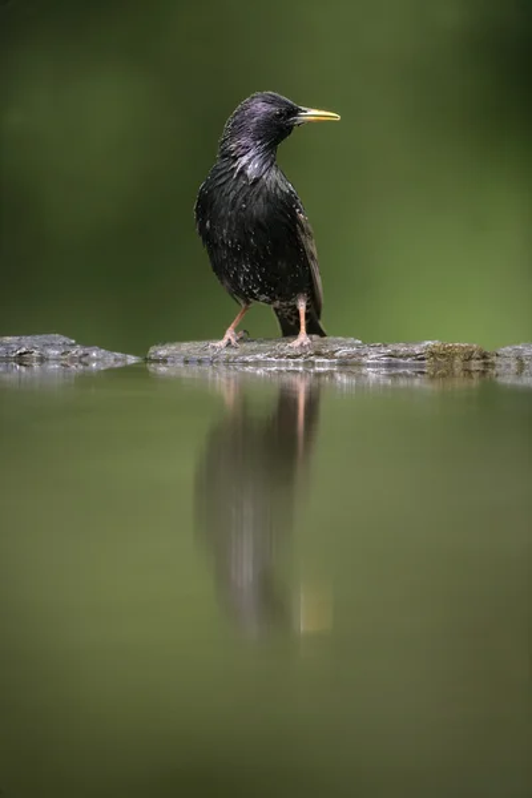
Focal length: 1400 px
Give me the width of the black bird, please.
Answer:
7.4 cm.
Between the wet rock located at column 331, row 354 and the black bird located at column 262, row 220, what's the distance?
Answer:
10.3 cm.
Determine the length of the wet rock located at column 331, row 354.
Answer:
23.2 cm.
